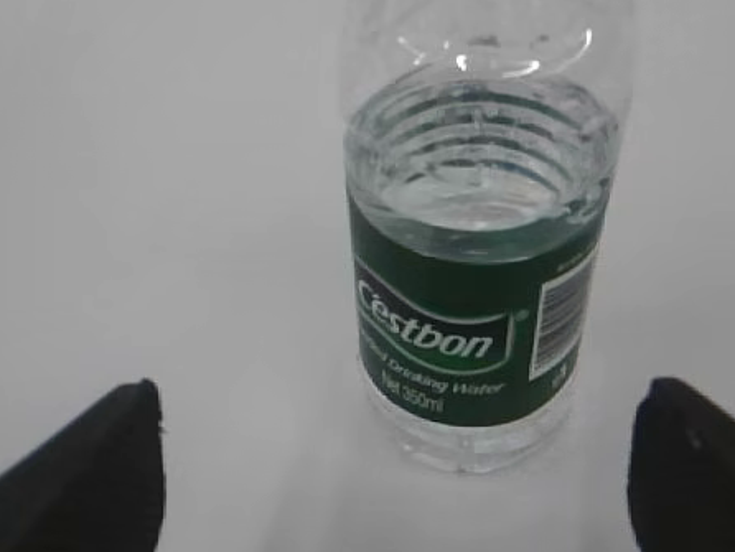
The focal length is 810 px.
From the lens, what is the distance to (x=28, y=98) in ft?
1.188

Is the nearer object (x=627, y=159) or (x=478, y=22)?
(x=627, y=159)

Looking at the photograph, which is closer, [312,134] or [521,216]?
[521,216]

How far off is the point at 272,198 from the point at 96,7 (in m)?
0.196

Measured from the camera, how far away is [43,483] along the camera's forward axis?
8.7 centimetres

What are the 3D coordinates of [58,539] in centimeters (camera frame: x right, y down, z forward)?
(-3.1, 2.6, 8.4)

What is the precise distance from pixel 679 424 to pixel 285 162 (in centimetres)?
24.0

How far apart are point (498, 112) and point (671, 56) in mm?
256

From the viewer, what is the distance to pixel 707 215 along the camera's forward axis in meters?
0.284

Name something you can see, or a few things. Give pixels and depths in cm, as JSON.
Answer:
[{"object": "bottle", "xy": [483, 203], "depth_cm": 15.2}]

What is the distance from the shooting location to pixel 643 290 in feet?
0.849

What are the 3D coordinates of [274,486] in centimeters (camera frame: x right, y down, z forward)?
(-2.4, 5.5, 21.5)

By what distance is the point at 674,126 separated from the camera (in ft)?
1.062

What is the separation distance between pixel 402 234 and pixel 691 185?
180 mm

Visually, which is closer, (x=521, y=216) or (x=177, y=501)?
(x=521, y=216)

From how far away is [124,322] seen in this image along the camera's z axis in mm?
261

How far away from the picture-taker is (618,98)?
34.1 cm

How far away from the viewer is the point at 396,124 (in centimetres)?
15.0
